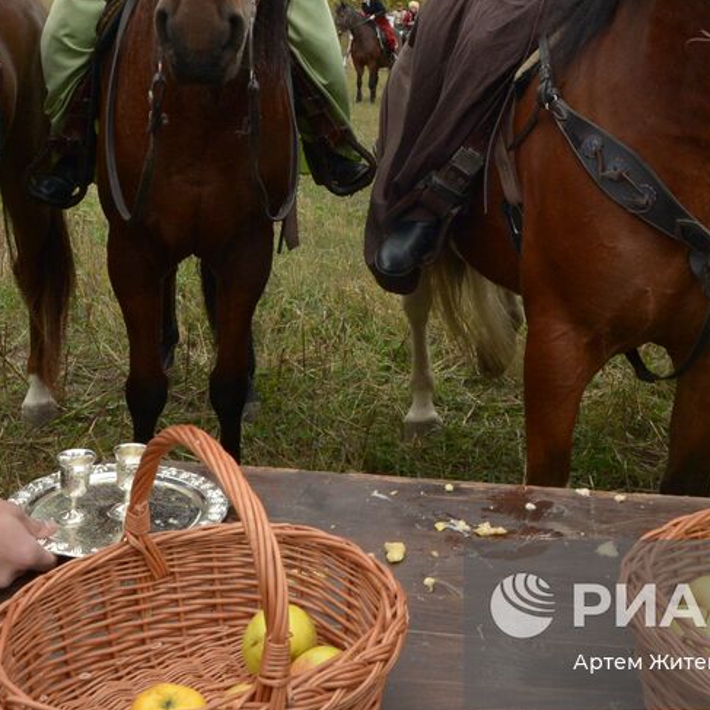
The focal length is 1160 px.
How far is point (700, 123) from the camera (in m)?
1.793
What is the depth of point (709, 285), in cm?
180.5
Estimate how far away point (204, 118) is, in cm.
225.7
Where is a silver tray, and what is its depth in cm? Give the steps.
Position in the image: (105, 496)
Edge pixels: (10, 503), (228, 496)
Size in the image = √((228 - 10)² + (503 - 496)²) = 218 px
Actual size ≈ 27.7 cm
Depth = focal length × actual size / size in the image = 1160 × 27.7 / 218 = 147.4 cm
